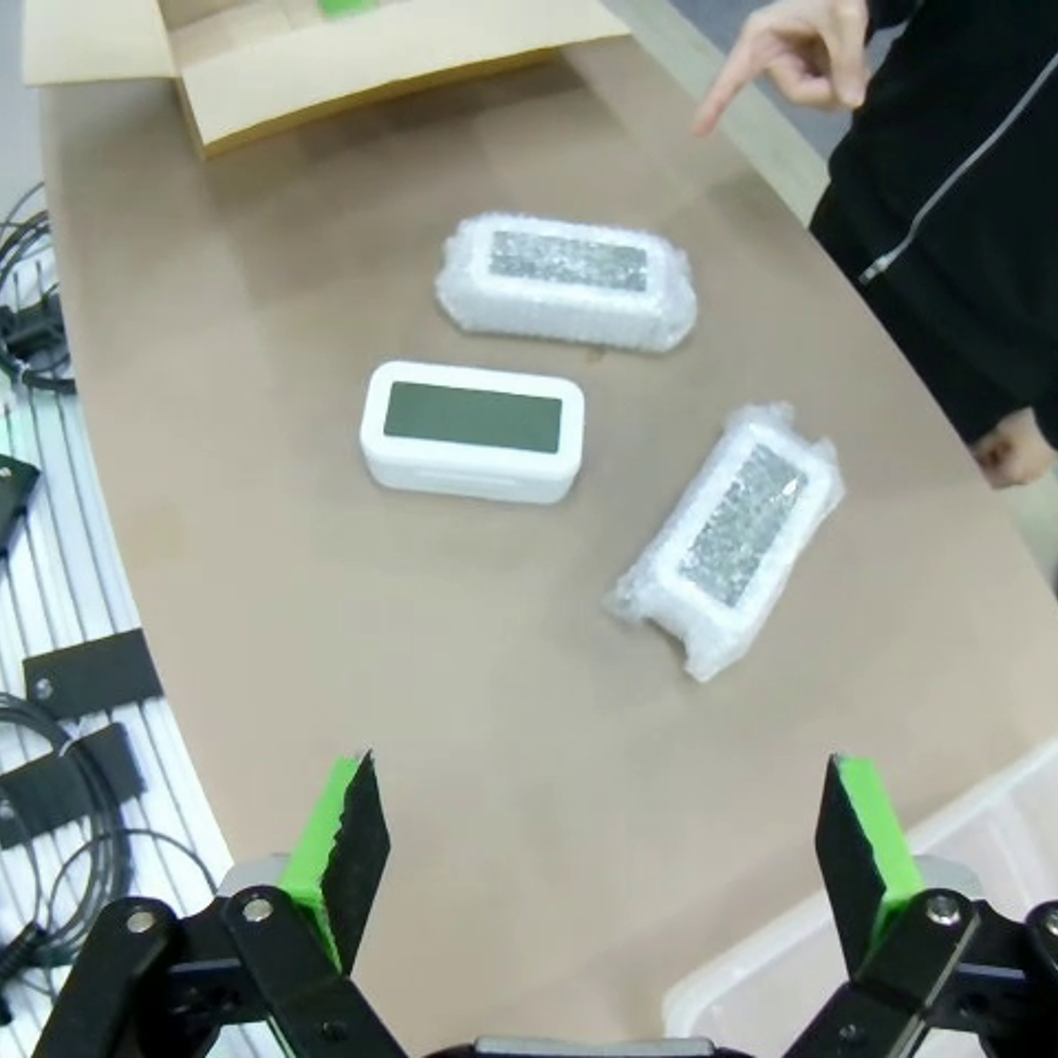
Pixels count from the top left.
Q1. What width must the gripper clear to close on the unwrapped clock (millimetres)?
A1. 80 mm

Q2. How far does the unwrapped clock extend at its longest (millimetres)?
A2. 137 mm

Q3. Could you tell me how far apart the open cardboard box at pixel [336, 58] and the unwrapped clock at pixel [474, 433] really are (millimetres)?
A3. 318 mm

